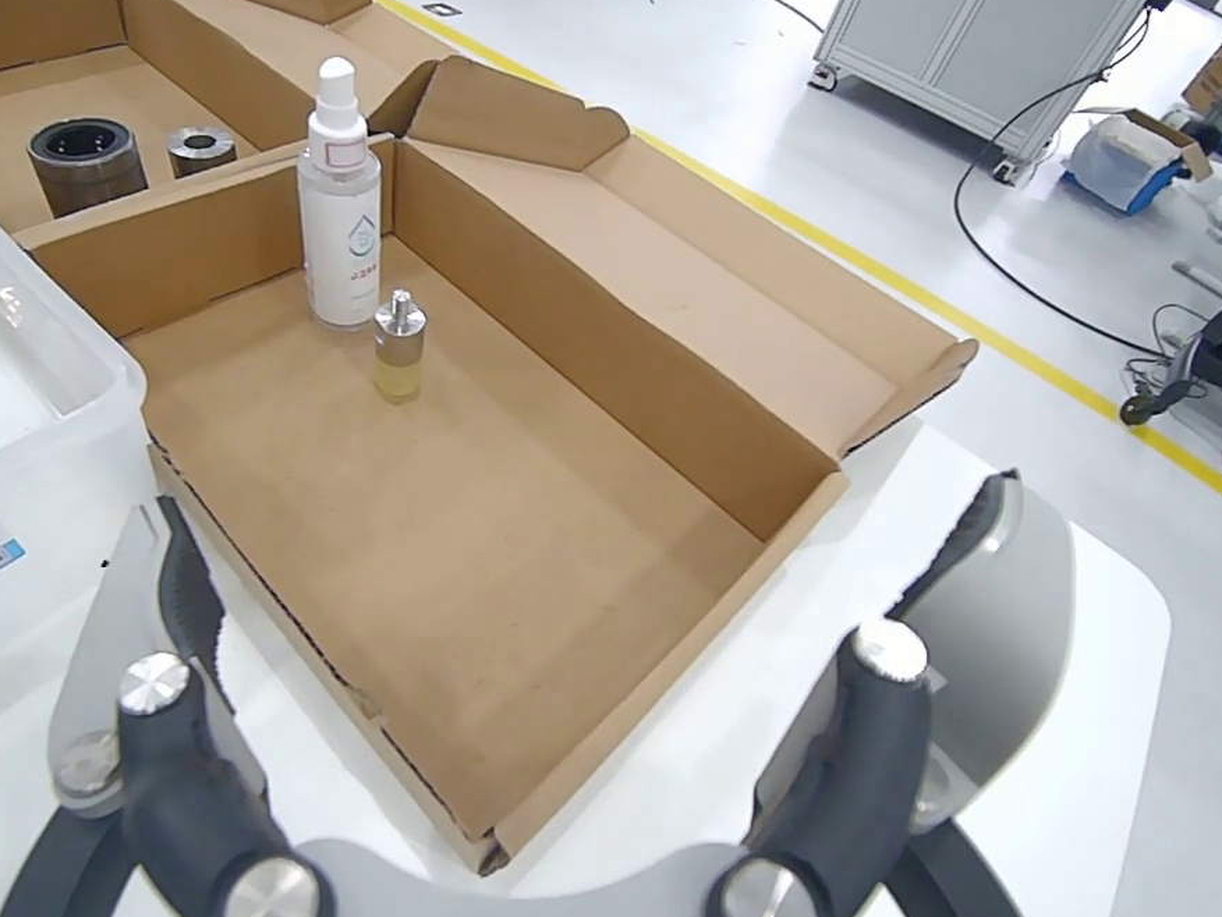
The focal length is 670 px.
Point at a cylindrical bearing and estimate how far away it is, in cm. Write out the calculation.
Position in the image: (88, 160)
Edge pixels: (38, 176), (135, 145)
Size in pixels = √((135 − 38)² + (176 − 145)²) = 102 px
Real size ≈ 4.9 cm
Distance from the camera = focal length × real size ÷ size in pixels = 670 × 4.9 ÷ 102 = 32.2 cm
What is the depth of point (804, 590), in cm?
34.8
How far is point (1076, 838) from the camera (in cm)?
28.7
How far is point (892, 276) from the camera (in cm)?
176.8
